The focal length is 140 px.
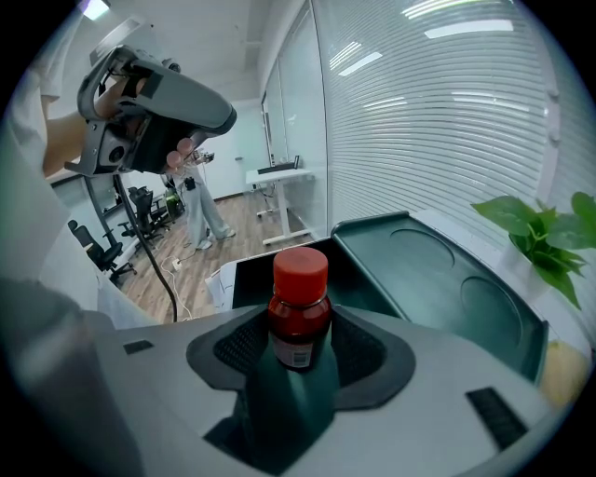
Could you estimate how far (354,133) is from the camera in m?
0.66

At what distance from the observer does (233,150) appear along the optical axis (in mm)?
3180

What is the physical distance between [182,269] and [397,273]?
1.96 meters

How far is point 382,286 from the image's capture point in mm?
106

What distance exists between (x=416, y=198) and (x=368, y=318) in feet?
1.93

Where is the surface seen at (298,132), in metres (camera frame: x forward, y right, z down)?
(1.355, -0.006, -1.163)

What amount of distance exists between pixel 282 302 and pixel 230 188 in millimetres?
4254

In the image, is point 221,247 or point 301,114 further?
point 221,247

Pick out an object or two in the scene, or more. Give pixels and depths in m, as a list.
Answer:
- bottle (298, 316): 0.086 m
- box (250, 279): 0.170 m

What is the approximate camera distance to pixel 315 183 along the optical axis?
1313mm

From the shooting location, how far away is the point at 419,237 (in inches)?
6.02

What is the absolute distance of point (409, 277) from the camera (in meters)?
0.11

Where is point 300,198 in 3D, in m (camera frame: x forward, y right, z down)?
(1.861, 0.017, -0.519)

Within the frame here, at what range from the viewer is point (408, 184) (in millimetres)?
463

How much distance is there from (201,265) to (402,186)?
1887mm

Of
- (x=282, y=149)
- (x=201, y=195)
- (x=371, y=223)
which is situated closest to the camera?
(x=371, y=223)

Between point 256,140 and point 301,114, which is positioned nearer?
point 301,114

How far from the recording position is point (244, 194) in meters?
3.72
